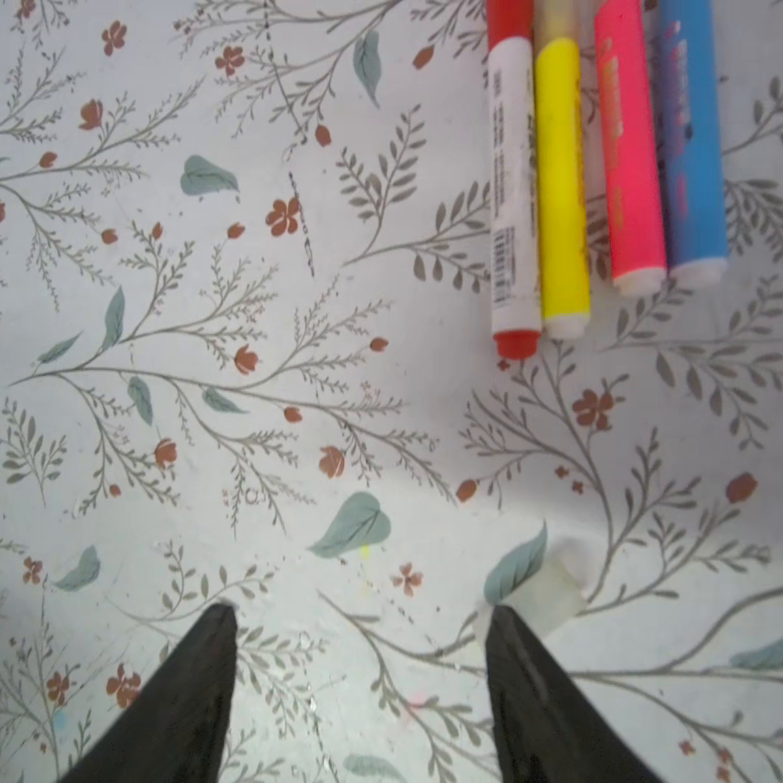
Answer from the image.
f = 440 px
### Horizontally speaking, is the pink pen at (633,186) right of the tool tip?
Options: Yes | No
Yes

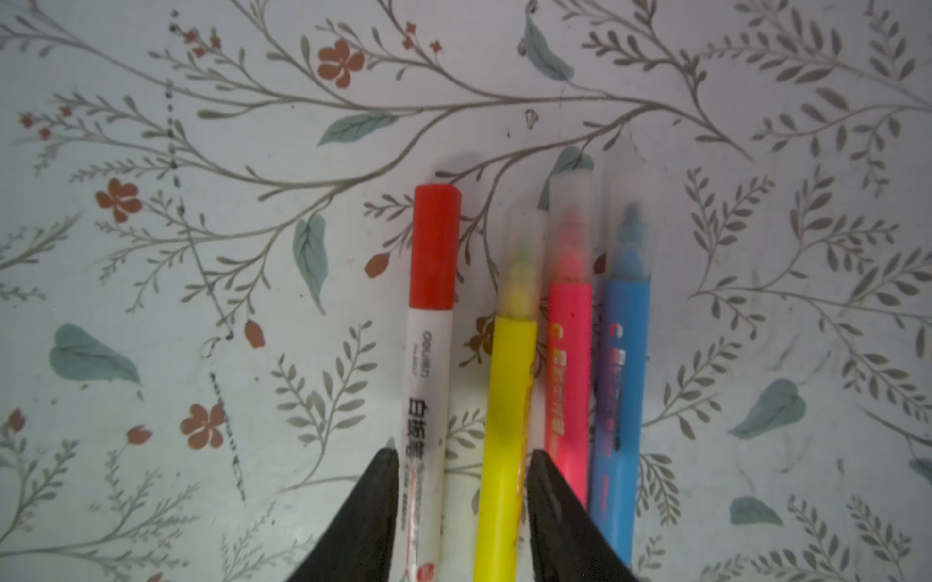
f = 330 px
### Horizontally speaking, is the pink pen at (568,277) right of the tool tip?
Options: Yes | No
Yes

